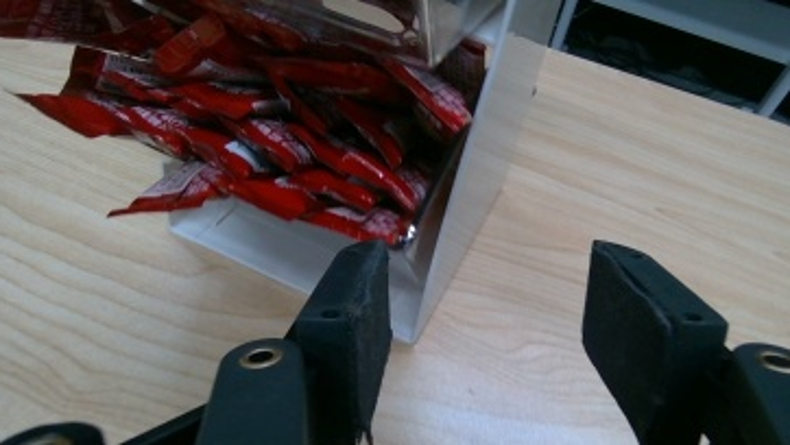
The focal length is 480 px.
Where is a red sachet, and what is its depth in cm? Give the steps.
Pixel: (341, 158)
Edge pixels: (288, 128), (420, 200)
Size in the image = sqrt((420 - 288)^2 + (200 - 128)^2) = 150 px
Real size ≈ 4.6 cm
Depth = focal length * real size / size in the image = 480 * 4.6 / 150 = 14.7 cm
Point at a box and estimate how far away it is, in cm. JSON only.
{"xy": [286, 249], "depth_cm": 23.5}
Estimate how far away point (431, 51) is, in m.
0.11
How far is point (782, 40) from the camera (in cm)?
147.4
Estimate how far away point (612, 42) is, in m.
1.91
